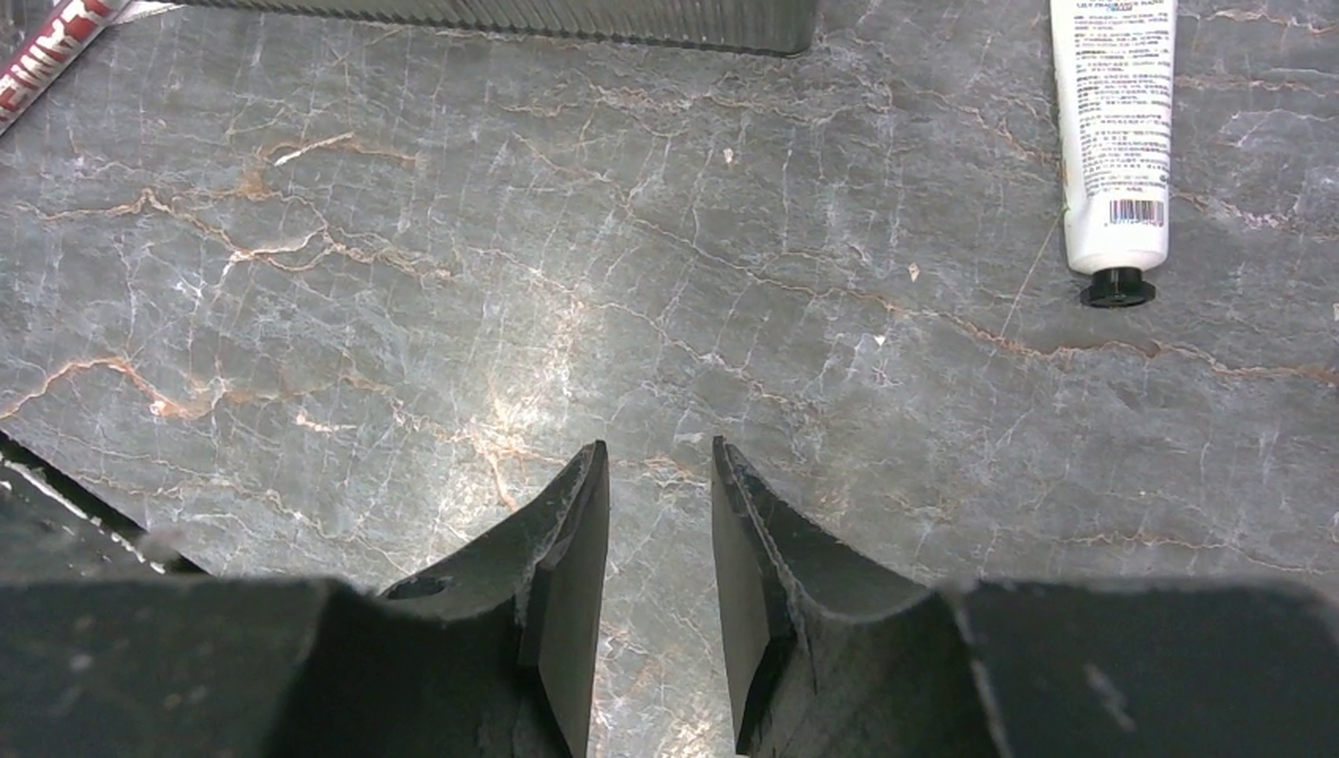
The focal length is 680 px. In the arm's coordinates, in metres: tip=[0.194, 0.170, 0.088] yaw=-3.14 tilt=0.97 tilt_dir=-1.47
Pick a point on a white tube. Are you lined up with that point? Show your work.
White tube: at (1113, 35)
Spot straight below the gripper: (697, 448)
Gap right in the image ~ 0.129 m
Gap up in the image ~ 0.126 m
Image right, in the arm's axes = (cos(yaw), sin(yaw)) = (cos(-3.14), sin(-3.14)) = (-1.000, -0.002)
Image up, in the arm's axes = (-sin(yaw), cos(yaw)) = (0.002, -1.000)
Move = gap right * image right + gap up * image up = 0.129 * (-1.000, -0.002) + 0.126 * (0.002, -1.000) = (-0.129, -0.126) m
Target = tip + move = (0.194, 0.170) + (-0.129, -0.126) = (0.065, 0.044) m
Distance to move = sqrt((-0.129)**2 + (-0.126)**2) = 0.180 m
Lined up (within 0.02 m)? 0.180 >= 0.02, so no
